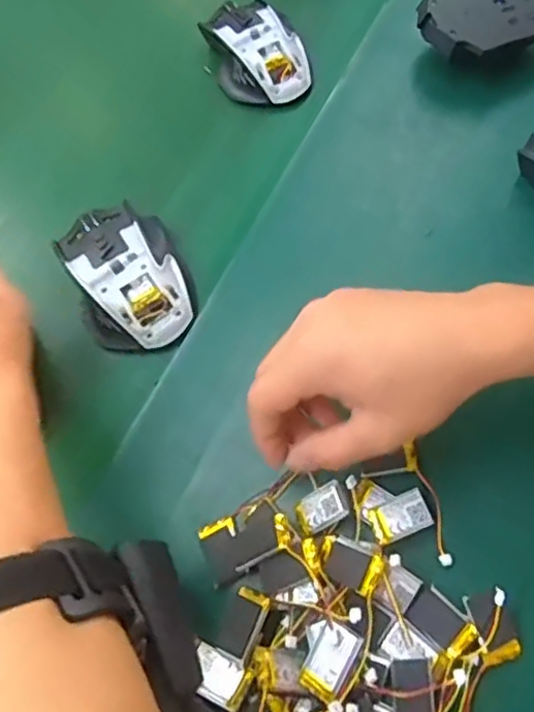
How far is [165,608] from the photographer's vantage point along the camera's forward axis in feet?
0.988

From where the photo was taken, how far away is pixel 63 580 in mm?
255

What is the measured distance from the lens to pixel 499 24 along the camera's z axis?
17.46 inches

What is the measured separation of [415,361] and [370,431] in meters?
0.040

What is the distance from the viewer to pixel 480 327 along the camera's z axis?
0.910ft

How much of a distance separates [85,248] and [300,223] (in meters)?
0.146

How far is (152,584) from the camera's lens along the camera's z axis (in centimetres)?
30.4

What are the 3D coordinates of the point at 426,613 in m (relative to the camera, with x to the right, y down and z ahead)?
(0.083, 0.130, 0.337)

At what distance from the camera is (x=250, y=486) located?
38.7 cm

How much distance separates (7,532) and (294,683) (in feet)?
0.509

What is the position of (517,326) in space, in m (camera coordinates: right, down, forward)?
(0.114, -0.014, 0.277)

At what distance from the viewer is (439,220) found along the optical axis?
0.437 metres

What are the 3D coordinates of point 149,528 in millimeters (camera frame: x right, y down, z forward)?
(-71, 105, 432)

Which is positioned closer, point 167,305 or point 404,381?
point 404,381

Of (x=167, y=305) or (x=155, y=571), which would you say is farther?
(x=167, y=305)

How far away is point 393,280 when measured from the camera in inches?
17.19

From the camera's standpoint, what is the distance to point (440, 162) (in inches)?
17.83

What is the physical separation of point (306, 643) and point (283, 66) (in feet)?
1.324

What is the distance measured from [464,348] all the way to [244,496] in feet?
0.561

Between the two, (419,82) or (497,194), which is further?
(419,82)

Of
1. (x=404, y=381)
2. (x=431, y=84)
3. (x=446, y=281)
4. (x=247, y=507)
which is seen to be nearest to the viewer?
(x=404, y=381)

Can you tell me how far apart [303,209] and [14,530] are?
284 mm

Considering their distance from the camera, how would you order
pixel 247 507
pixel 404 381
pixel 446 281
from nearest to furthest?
pixel 404 381 < pixel 247 507 < pixel 446 281
